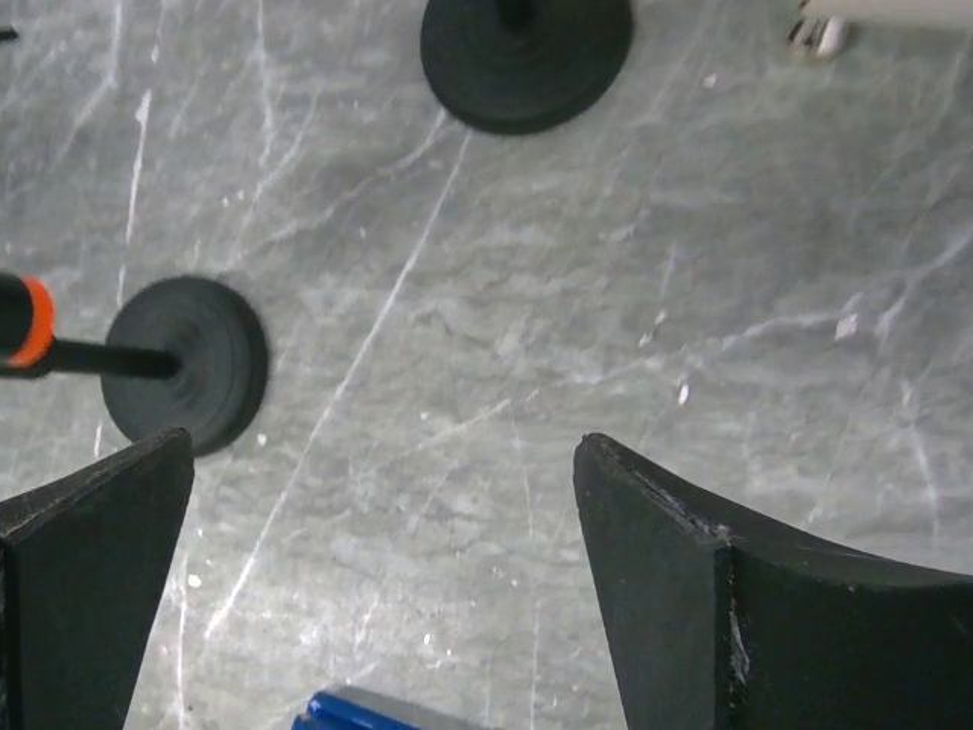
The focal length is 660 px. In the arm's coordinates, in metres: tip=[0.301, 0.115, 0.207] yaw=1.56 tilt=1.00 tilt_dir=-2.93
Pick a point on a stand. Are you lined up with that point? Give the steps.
Stand: pixel (523, 57)
Spot straight below the gripper: (527, 434)
Gap right in the image ≈ 0.006 m
Gap up in the image ≈ 0.190 m
Image right, in the arm's axes = (cos(yaw), sin(yaw)) = (cos(1.56), sin(1.56)) = (0.011, 1.000)
Image up, in the arm's axes = (-sin(yaw), cos(yaw)) = (-1.000, 0.011)
Move = gap right × image right + gap up × image up = 0.006 × (0.011, 1.000) + 0.190 × (-1.000, 0.011) = (-0.190, 0.008) m
Goal = tip + move = (0.301, 0.115) + (-0.190, 0.008) = (0.111, 0.123) m
Length of the move = √((-0.190)² + 0.008²) = 0.190 m
Lined up (within 0.02 m)? 0.190 ≥ 0.02, so no
